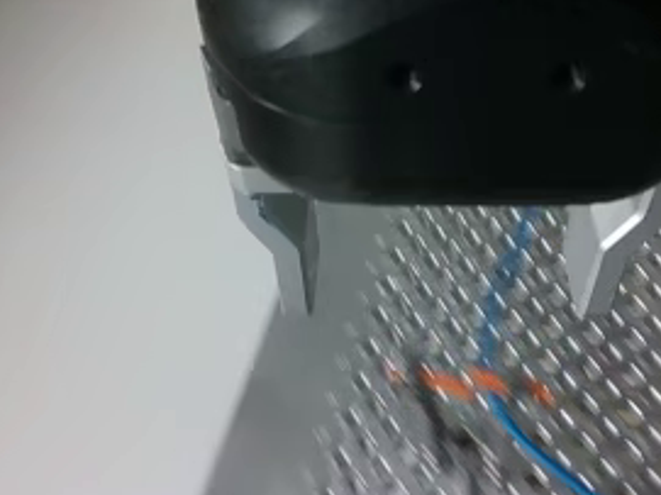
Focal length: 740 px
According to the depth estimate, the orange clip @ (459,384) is 36.7 centimetres from the camera.
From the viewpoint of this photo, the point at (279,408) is 37.7 centimetres away.
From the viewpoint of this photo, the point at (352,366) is 38.4 centimetres away.
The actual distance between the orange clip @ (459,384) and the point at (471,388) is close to 0.7 centimetres.
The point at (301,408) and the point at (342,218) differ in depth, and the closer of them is the point at (301,408).
